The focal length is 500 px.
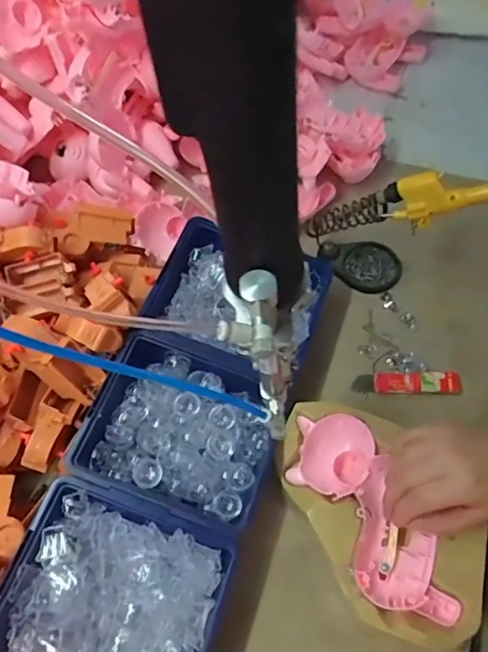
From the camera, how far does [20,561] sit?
0.387 metres

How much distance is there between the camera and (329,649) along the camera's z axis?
1.323 ft

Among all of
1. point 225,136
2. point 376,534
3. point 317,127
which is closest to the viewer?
point 225,136

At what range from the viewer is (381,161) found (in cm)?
64.1

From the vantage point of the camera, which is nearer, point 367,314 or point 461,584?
point 461,584

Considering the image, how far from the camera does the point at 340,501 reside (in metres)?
0.419

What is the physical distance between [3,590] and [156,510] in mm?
125

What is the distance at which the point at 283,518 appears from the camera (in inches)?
18.07

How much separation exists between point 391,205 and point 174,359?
25.2 centimetres

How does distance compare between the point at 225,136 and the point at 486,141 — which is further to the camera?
the point at 486,141

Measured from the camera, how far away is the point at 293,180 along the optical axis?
0.205 meters

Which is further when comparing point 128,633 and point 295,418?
point 295,418

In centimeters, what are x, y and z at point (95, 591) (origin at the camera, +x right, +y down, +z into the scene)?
(-11.8, 21.0, 39.7)

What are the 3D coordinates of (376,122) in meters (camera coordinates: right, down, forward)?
(0.153, -0.234, 0.583)

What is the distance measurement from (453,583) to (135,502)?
259mm

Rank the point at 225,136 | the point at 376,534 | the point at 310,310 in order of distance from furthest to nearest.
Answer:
the point at 310,310 → the point at 376,534 → the point at 225,136

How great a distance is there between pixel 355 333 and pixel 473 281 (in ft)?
0.462

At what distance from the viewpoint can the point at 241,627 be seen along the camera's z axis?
415 mm

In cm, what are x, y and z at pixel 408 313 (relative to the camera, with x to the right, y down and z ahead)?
(17.6, -1.3, 53.9)

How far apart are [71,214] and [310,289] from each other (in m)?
0.263

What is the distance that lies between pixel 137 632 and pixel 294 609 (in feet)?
0.421

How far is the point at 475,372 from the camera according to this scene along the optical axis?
1.667ft

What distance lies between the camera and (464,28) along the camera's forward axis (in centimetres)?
65.9
